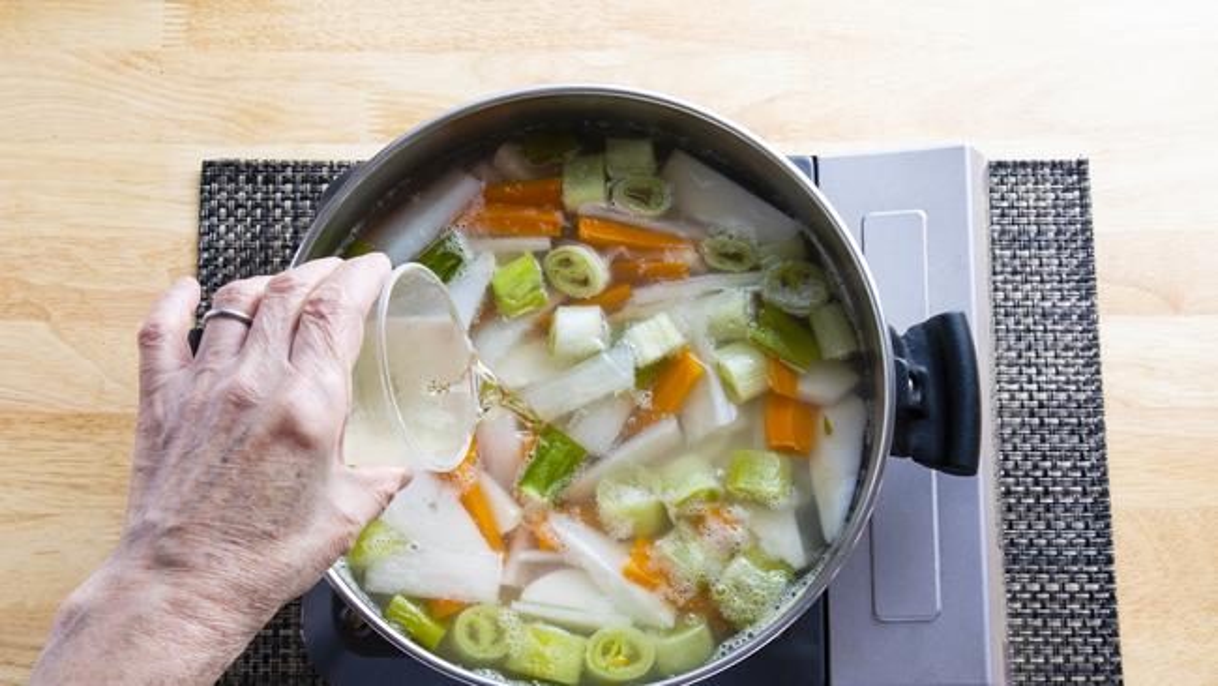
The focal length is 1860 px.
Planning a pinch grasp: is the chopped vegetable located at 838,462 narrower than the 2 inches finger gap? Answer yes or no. Yes
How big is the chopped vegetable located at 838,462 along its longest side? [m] Around 0.061 meters
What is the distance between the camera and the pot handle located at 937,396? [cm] Around 73.8 centimeters
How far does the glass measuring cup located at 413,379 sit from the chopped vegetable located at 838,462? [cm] Around 18.9 centimeters
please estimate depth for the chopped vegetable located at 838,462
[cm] Around 77.7 centimeters
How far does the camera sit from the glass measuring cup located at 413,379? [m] Around 0.704 meters
